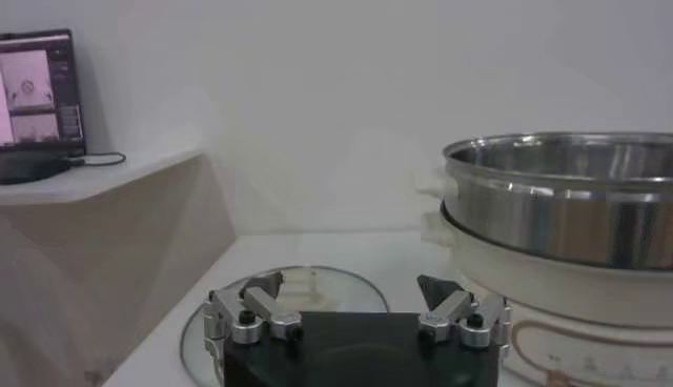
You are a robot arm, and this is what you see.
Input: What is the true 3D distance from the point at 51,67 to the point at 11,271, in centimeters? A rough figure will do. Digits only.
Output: 58
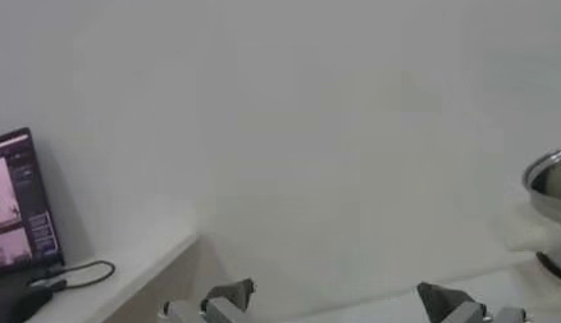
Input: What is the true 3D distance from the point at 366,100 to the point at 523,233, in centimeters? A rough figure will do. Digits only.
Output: 39
